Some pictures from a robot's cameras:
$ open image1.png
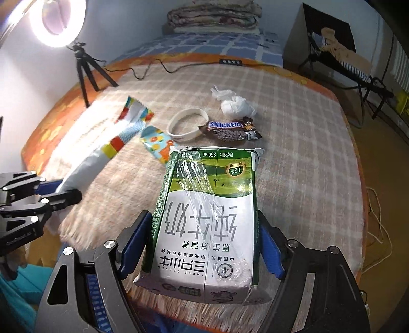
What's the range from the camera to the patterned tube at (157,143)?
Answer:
Maybe 223 mm.
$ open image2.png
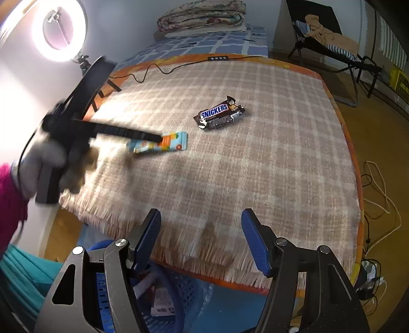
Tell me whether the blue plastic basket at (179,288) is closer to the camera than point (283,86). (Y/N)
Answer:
Y
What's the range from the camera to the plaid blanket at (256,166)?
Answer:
Close to 214 mm.
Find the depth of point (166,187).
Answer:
Roughly 221 mm from the viewpoint.
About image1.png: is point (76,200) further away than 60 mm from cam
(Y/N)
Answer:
Y
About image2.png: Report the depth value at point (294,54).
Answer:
994 mm, roughly.
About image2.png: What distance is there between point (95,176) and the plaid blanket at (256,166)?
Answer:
Just about 289 mm.
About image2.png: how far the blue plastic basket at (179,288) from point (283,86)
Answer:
Straight line: 501 mm.
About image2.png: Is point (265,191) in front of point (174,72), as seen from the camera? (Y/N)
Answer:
Y
